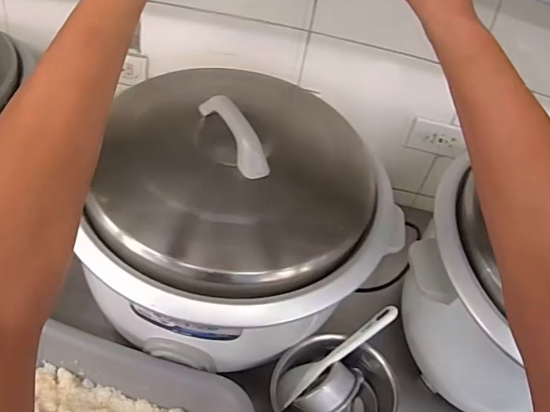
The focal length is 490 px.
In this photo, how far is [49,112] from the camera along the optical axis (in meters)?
0.254

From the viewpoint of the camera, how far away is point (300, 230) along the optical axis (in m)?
0.634

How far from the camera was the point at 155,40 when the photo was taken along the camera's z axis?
0.857m

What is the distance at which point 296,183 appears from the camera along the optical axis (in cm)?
61.7

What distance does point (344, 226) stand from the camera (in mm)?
644

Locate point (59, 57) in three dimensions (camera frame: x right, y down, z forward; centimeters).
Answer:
(-12.7, -8.8, 26.2)

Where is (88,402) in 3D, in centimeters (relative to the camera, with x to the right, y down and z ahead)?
(-24.9, 28.4, 61.5)

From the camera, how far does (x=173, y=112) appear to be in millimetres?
633

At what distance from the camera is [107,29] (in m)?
0.277

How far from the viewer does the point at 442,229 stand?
24.65 inches

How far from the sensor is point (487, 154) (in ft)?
0.916
